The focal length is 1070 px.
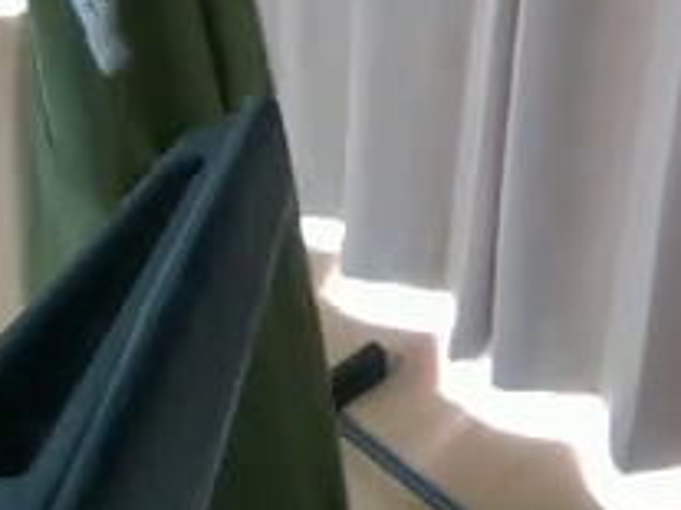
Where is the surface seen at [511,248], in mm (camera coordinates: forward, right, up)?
(1149, 185, 6)

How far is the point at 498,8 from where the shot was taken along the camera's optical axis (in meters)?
1.029

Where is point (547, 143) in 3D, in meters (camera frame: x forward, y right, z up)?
(1.041, 0.204, 0.109)

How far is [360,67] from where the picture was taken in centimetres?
118.3

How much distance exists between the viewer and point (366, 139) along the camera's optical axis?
123.3cm

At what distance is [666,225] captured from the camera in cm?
98.4

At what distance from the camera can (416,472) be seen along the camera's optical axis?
1183 mm

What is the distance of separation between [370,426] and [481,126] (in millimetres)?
369

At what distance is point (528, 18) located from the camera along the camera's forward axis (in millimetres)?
985

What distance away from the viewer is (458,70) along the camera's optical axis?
1124 mm

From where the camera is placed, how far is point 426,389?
127.9 centimetres

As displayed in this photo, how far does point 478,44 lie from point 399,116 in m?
0.153

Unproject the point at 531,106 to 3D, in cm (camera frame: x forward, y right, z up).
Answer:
(103.6, 18.7, 14.4)

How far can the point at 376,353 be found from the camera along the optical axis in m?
1.317
